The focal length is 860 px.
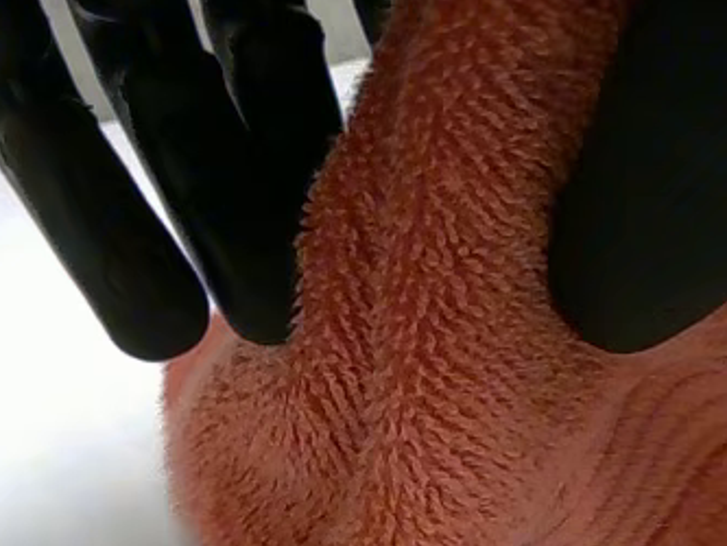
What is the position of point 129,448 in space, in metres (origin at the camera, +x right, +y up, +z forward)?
(-0.071, -0.054, 0.259)

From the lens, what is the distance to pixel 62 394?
11.10 inches

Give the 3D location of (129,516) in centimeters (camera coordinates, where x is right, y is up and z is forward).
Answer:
(-6.5, -6.8, 23.6)

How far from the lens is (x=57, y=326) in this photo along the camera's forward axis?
32.5cm

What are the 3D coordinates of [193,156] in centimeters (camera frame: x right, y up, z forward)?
(-2.5, 1.7, 12.6)

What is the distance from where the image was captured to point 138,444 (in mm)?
260

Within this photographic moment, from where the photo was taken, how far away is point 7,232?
0.43 m

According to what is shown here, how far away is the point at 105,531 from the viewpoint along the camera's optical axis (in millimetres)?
230

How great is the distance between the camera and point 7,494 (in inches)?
9.56

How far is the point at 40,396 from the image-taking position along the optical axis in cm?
28.1

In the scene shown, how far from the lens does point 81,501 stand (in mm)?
240

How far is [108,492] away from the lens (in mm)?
243
